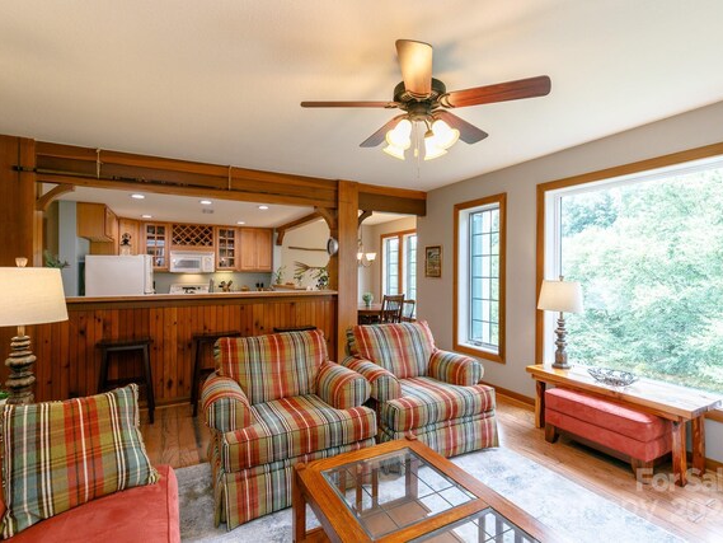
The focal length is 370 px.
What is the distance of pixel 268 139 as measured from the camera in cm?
299

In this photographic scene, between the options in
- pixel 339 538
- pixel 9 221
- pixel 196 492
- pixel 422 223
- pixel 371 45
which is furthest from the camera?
pixel 422 223

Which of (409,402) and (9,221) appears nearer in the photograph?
(409,402)

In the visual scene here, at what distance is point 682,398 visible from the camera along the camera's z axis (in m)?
2.36

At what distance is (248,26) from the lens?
1623 mm

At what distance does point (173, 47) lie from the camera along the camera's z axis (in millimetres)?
1780

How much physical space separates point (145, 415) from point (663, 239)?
15.1 feet

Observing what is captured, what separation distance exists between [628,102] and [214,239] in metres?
6.83

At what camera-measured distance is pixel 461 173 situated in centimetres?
410

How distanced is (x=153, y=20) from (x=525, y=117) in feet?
7.42

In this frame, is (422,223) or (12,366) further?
(422,223)

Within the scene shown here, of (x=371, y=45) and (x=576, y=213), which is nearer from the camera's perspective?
(x=371, y=45)

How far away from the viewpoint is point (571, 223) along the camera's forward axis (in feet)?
11.2

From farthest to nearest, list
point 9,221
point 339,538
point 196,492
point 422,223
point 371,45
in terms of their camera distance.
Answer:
1. point 422,223
2. point 9,221
3. point 196,492
4. point 371,45
5. point 339,538

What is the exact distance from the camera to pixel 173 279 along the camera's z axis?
7184 millimetres

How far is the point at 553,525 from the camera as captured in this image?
193cm

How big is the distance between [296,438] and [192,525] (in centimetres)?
68

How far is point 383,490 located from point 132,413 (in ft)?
3.72

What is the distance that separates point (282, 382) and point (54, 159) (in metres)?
2.77

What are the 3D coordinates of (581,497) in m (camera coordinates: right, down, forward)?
(1.28, 1.32, 2.15)

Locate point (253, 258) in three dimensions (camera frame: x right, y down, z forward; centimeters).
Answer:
(-225, -27, 766)

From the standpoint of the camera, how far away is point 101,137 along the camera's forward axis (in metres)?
2.96

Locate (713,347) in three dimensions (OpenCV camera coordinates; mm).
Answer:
(2394, 518, 2507)
